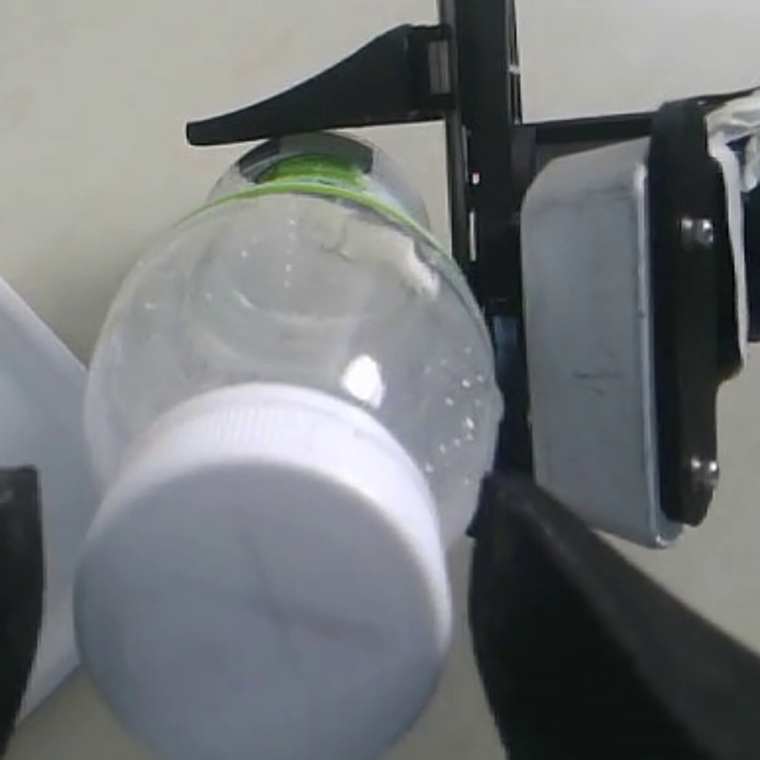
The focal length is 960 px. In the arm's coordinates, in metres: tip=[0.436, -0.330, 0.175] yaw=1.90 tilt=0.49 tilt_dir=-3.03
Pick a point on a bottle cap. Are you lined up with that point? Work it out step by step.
Bottle cap: pixel (262, 619)
Where the gripper would land: (271, 544)
Error right in the image ≈ -0.004 m
Error up in the image ≈ -0.003 m
Image right, in the arm's axes = (cos(yaw), sin(yaw)) = (cos(1.90), sin(1.90)) = (-0.323, 0.946)
Image up, in the arm's axes = (-sin(yaw), cos(yaw)) = (-0.946, -0.323)
Move = error right × image right + error up × image up = -0.004 × (-0.323, 0.946) + (-0.003) × (-0.946, -0.323) = (0.004, -0.003) m
Goal = tip + move = (0.436, -0.330) + (0.004, -0.003) = (0.440, -0.333) m
Length of the move = √(0.004² + (-0.003)²) = 0.005 m
Lined up (within 0.02 m)? 0.005 < 0.02, so yes
